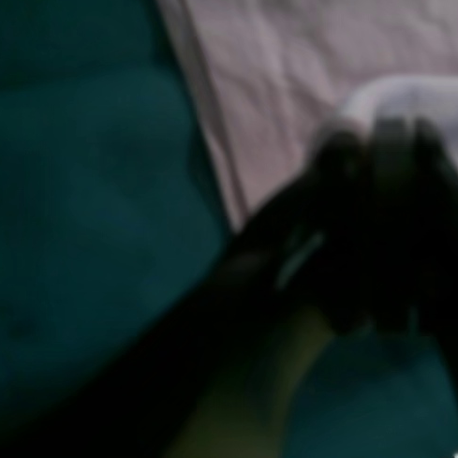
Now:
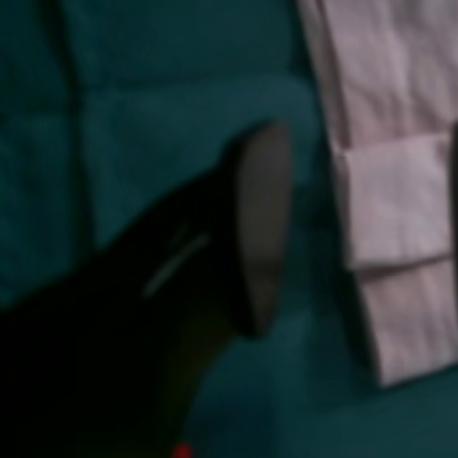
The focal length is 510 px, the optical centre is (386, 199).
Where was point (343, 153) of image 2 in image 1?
[220, 145]
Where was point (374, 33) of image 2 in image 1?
[240, 17]
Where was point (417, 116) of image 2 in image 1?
[296, 100]
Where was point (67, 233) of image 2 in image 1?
out of view
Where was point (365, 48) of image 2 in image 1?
[233, 33]
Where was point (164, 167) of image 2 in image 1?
[16, 178]
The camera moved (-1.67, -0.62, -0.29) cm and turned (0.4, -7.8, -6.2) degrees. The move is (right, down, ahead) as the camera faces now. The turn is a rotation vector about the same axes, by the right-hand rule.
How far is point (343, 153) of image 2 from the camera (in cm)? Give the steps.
Match in image 1: (220, 145)
Lens distortion: small
With the camera's turn undone = (220, 145) rotated by (-0.4, 7.8, 6.2) degrees = (300, 137)
Disparity in x = 300 - 343 = -43 px
Pixels from centre = 300 - 386 = -86 px
Depth = (focal length * move right - pixels from centre * move ahead) / disparity = (510 * (-1.67) - (-86) * (-0.29)) / (-43) = (-851.7 - 24.94) / (-43) = -876.64 / (-43) = 20.4 cm
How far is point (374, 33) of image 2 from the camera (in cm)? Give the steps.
Match in image 1: (240, 17)
Lens distortion: small
With the camera's turn undone = (240, 17) rotated by (-0.4, 7.8, 6.2) degrees = (332, 15)
Disparity in x = 332 - 374 = -42 px
Pixels from centre = 332 - 386 = -54 px
Depth = (focal length * move right - pixels from centre * move ahead) / disparity = (510 * (-1.67) - (-54) * (-0.29)) / (-42) = (-851.7 - 15.66) / (-42) = -867.36 / (-42) = 20.7 cm
